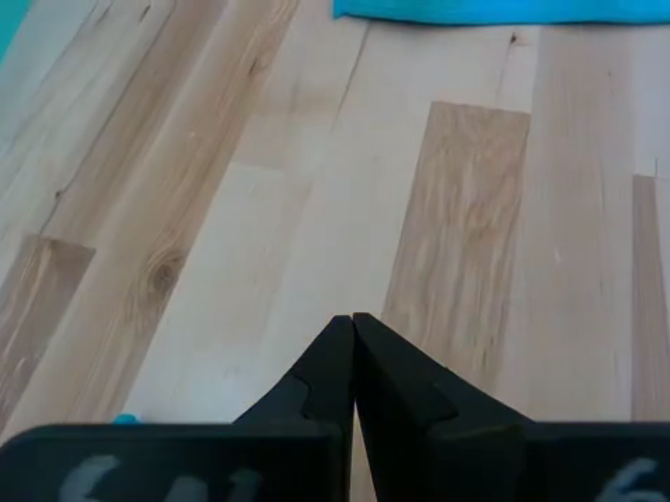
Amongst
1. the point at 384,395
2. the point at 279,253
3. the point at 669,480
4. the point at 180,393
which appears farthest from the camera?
the point at 279,253

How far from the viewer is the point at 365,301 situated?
0.182 metres

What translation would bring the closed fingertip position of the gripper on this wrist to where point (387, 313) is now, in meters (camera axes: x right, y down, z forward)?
(0.017, 0.004, 0.070)

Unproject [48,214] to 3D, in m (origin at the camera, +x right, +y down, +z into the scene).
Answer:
(-0.138, -0.018, 0.208)

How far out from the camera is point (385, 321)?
0.178 m

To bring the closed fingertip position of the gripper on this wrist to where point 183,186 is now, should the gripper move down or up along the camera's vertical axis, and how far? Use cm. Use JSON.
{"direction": "up", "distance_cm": 5.1}

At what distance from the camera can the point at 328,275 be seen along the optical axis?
7.38 inches

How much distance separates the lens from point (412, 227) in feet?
0.641

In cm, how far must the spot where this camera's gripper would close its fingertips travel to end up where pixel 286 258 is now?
8.7

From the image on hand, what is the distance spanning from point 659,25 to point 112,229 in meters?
0.290

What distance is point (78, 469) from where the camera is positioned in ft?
0.113

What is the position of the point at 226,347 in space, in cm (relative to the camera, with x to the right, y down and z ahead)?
(-4.3, 3.8, 17.6)

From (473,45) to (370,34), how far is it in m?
0.055

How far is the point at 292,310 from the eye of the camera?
182 mm

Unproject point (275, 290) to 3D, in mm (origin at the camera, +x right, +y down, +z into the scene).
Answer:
(-25, 16, 186)

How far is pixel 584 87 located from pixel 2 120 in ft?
0.998

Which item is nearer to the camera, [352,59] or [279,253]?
[279,253]

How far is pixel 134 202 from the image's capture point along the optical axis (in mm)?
208

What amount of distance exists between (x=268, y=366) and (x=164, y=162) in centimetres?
11.5

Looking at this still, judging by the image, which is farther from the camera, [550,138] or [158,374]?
[550,138]

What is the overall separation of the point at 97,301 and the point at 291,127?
0.121 metres

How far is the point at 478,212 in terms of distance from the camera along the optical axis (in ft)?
0.648

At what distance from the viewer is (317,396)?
0.213 ft

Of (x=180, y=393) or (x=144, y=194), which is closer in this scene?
(x=180, y=393)

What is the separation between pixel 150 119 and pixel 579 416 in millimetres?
232

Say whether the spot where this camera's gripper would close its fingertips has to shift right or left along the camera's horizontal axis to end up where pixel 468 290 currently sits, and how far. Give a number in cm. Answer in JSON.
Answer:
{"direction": "right", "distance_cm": 4.9}

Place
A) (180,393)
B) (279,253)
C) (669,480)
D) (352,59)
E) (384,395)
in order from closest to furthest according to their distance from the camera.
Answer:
(669,480)
(384,395)
(180,393)
(279,253)
(352,59)
